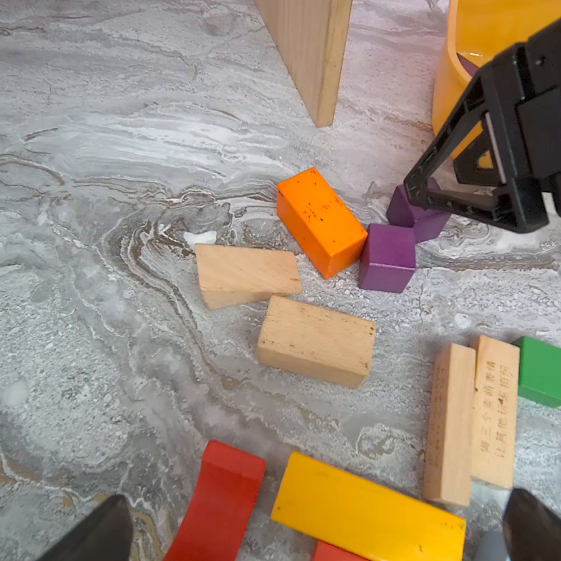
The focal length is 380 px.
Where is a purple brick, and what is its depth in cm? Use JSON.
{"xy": [429, 224], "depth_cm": 25.0}
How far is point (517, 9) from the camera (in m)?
0.327
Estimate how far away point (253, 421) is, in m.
0.207
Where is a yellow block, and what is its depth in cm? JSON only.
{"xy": [367, 521], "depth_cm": 17.9}
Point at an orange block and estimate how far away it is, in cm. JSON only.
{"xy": [322, 221], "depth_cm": 23.3}
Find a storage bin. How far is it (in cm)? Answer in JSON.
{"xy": [480, 18], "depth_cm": 33.4}
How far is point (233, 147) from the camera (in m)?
0.289
